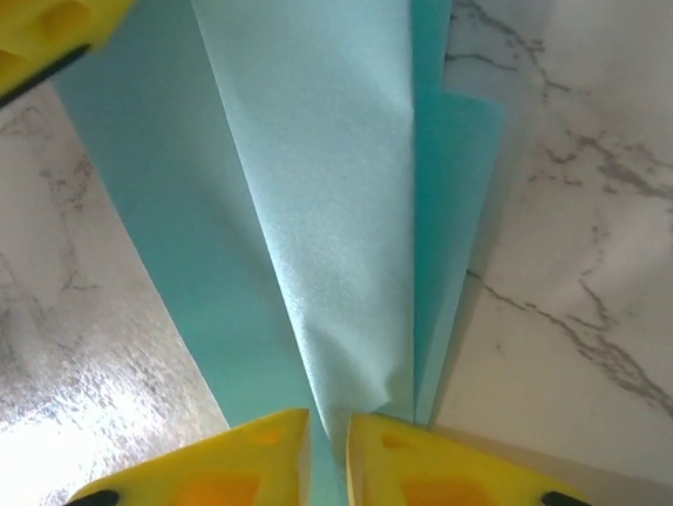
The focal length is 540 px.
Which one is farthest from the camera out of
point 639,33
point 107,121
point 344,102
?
point 107,121

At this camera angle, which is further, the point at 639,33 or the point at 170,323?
the point at 170,323

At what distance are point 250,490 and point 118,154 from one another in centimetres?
7.7

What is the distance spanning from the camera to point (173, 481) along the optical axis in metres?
0.069

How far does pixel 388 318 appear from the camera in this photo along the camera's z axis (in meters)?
0.087

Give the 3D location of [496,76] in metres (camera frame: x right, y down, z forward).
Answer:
(0.021, -0.023, 0.071)

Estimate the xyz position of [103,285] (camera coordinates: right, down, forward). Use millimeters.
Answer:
(-58, 8, 134)

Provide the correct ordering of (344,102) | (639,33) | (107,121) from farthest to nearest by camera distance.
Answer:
(107,121) → (344,102) → (639,33)

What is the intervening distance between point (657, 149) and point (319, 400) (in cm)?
6.6

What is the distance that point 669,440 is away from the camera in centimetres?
6.7

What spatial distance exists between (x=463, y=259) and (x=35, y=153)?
12.2 centimetres

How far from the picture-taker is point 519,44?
0.225 feet

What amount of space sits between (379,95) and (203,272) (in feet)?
0.175

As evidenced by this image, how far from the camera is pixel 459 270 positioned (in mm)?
79

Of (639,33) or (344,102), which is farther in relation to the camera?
(344,102)

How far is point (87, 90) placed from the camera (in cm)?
11.2

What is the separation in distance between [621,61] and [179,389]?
0.350ft

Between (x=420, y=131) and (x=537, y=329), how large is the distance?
3.2cm

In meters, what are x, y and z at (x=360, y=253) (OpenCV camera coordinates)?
(0.004, 0.000, 0.086)

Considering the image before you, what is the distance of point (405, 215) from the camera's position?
81 mm

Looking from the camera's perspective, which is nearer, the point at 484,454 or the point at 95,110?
the point at 484,454

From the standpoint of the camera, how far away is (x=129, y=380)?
13.5cm

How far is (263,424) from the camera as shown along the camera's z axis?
84 millimetres
